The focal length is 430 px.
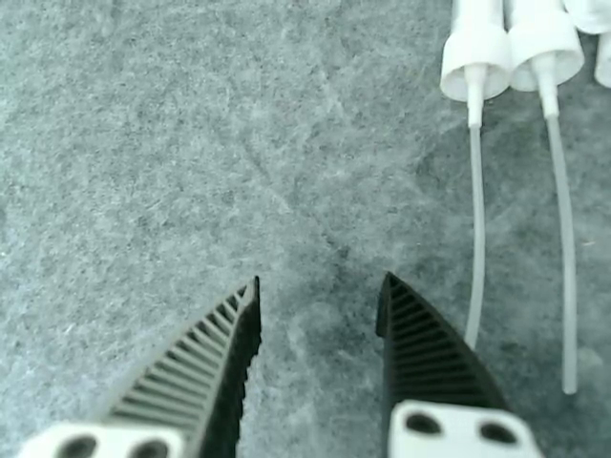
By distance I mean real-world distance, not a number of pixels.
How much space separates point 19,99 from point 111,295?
0.322ft

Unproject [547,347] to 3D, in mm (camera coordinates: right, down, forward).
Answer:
(73, 35, 130)

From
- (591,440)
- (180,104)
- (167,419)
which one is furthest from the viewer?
(180,104)

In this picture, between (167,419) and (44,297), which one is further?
(44,297)

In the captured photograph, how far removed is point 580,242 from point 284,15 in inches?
5.24

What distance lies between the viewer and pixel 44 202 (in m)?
0.171

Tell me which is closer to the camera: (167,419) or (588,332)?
(167,419)

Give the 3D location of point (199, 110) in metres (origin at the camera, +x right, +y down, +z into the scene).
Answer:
(-0.041, -0.047, 0.167)

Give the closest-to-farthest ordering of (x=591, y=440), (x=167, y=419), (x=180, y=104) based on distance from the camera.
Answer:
(x=167, y=419) → (x=591, y=440) → (x=180, y=104)

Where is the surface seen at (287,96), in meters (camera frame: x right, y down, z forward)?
(-0.006, -0.051, 0.162)

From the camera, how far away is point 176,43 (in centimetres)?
17.5

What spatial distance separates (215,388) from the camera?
87mm

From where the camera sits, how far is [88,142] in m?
0.173

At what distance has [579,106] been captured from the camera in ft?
0.471

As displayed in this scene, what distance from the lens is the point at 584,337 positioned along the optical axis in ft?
0.423

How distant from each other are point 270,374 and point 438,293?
61 mm

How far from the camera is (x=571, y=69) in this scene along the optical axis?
0.455 ft

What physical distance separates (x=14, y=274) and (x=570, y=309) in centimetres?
19.5

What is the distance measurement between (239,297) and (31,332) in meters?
0.095

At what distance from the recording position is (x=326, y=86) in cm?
16.0

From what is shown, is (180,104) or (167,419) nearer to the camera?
(167,419)

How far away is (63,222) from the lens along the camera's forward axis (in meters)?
0.167

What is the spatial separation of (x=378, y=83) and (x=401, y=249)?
6.1cm
